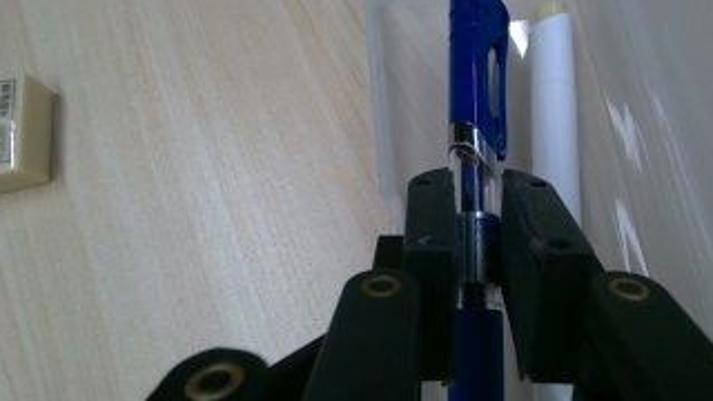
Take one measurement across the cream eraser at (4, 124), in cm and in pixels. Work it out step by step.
Physical span ≈ 3.3 cm
Edges: (4, 79), (4, 190)
Span in the image = 190 - 79 = 111 px
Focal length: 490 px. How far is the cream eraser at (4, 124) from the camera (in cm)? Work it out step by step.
Distance = focal length * physical span / span in the image = 490 * 3.3 / 111 = 14.6 cm
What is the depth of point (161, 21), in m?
0.164
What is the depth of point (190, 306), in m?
0.132
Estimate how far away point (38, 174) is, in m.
0.141
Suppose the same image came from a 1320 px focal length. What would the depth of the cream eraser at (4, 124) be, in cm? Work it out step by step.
Distance = focal length * physical span / span in the image = 1320 * 3.3 / 111 = 39.2 cm
